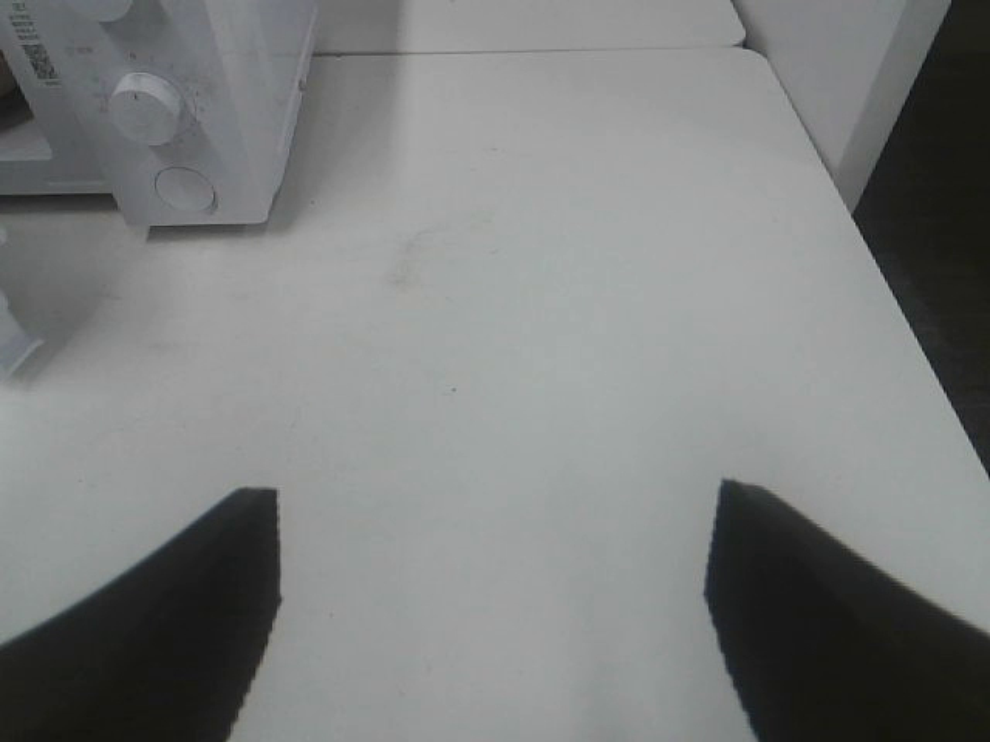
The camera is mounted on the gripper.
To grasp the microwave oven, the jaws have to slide left.
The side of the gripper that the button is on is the left.
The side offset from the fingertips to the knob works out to 18.2 centimetres to the left.
